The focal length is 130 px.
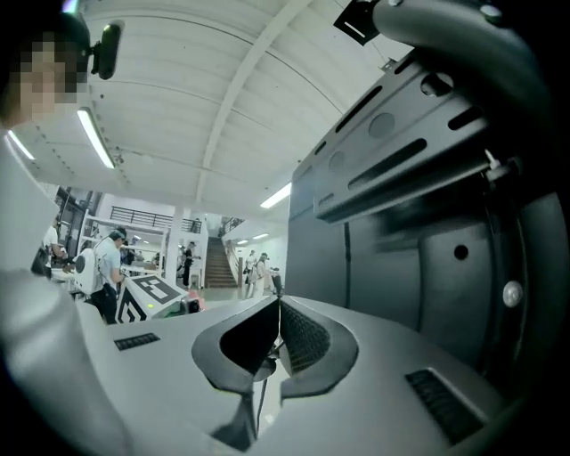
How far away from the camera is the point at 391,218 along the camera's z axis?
6.41 inches

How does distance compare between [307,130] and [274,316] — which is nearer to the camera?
[274,316]

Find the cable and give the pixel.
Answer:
(264, 378)

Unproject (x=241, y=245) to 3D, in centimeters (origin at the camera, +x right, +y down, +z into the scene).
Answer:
(-147.8, 59.3, 478.5)

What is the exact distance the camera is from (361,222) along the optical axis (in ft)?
0.704

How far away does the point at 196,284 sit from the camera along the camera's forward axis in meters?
3.889

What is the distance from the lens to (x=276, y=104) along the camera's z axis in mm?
1169

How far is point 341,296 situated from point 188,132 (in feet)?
7.309

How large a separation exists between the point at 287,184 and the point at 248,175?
81.1cm

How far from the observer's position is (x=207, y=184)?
2511mm

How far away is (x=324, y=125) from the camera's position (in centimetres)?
142.4

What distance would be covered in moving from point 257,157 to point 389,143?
85.81 inches

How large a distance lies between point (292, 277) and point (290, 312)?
1.075 ft

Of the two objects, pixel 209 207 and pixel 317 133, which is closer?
pixel 317 133

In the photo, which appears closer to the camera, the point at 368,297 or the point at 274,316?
the point at 274,316

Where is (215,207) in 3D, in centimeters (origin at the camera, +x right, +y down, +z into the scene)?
(-184.3, -57.6, 346.5)

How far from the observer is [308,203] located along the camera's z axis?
399mm

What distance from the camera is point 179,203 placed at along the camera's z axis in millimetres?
2876
